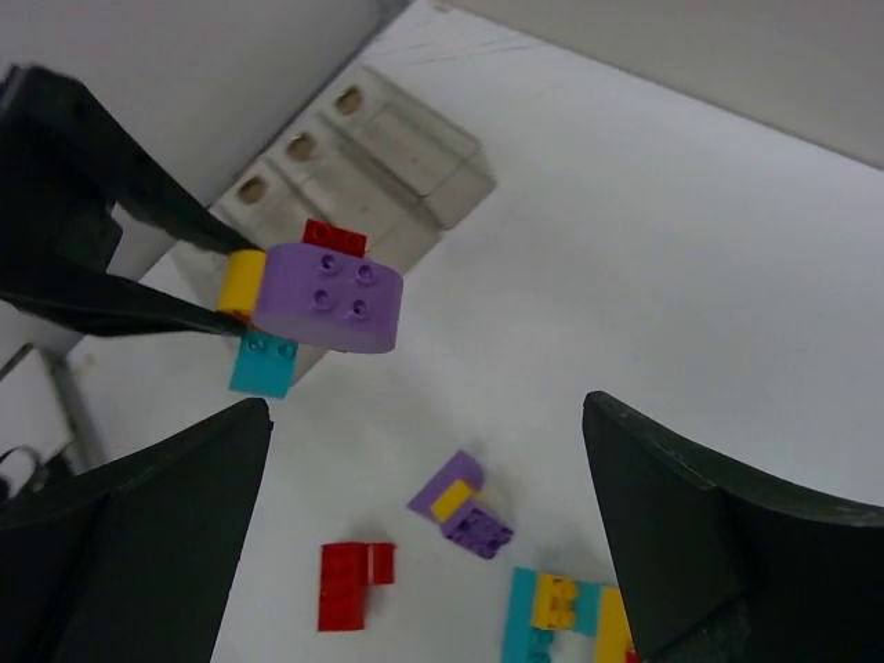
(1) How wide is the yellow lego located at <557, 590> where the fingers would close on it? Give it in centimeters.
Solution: 2.4 centimeters
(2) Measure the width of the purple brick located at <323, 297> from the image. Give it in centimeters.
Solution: 5.7 centimeters
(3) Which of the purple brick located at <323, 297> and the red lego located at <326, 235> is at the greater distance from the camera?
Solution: the red lego
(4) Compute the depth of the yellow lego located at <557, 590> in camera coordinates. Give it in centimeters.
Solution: 34.4 centimeters
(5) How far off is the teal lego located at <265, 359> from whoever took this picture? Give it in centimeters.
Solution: 29.7 centimeters
